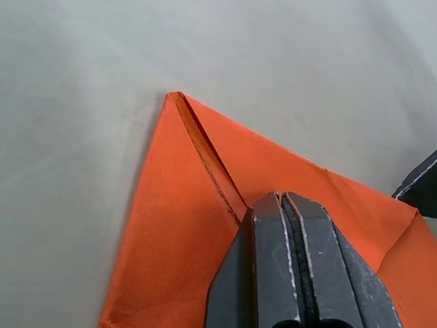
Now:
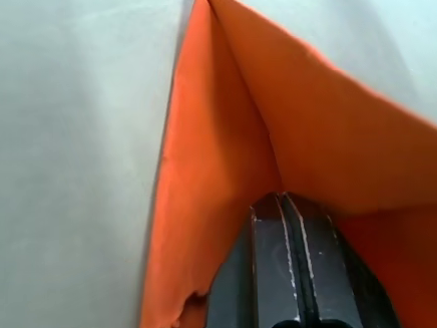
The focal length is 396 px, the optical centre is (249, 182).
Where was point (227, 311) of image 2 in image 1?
on the gripper
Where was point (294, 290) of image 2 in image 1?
on the gripper
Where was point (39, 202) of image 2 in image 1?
out of view
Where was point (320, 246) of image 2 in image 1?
on the gripper
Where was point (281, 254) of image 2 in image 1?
on the gripper
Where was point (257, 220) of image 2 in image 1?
on the gripper
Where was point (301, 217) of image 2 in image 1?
on the gripper
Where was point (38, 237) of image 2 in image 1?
out of view
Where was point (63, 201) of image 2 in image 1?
out of view
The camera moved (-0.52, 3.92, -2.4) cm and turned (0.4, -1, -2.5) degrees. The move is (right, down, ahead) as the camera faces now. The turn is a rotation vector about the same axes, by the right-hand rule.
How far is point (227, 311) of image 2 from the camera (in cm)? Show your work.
In image 1: it moves with the camera, so can't triangulate
Estimated depth ≈ 6.2 cm
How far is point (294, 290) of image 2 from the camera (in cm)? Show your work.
In image 1: it moves with the camera, so can't triangulate
Estimated depth ≈ 6.2 cm
